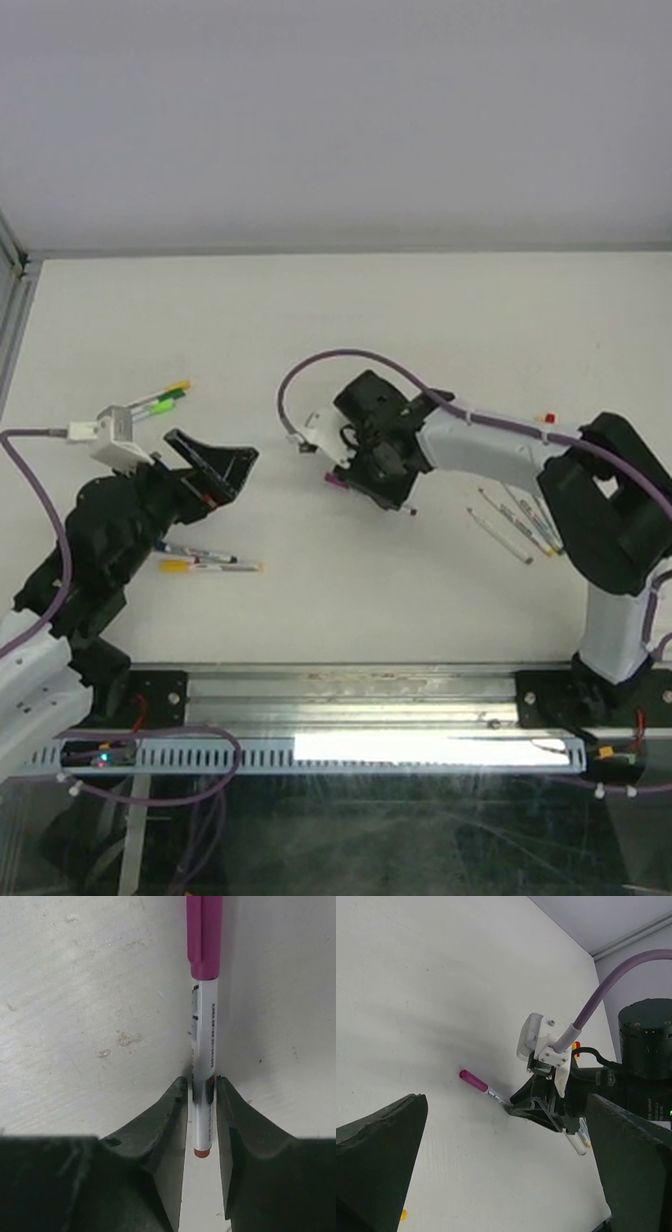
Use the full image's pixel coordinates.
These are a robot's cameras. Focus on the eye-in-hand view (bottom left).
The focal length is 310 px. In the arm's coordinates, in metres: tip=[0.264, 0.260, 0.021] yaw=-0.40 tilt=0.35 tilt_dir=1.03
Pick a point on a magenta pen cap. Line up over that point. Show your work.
Magenta pen cap: pixel (205, 915)
Where the gripper would land: (202, 1082)
Error right in the image ≈ 0.000 m
Error up in the image ≈ 0.076 m
Image right, in the arm's axes = (cos(yaw), sin(yaw)) = (cos(-0.40), sin(-0.40)) = (0.921, -0.389)
Image up, in the arm's axes = (-sin(yaw), cos(yaw)) = (0.389, 0.921)
Move = error right × image right + error up × image up = 0.000 × (0.921, -0.389) + 0.076 × (0.389, 0.921) = (0.030, 0.070) m
New position = tip + move = (0.264, 0.260) + (0.030, 0.070) = (0.294, 0.330) m
Distance to move = √(0.030² + 0.070²) = 0.076 m
Lined up before moving (within 0.02 m)? 0.076 ≥ 0.02, so no
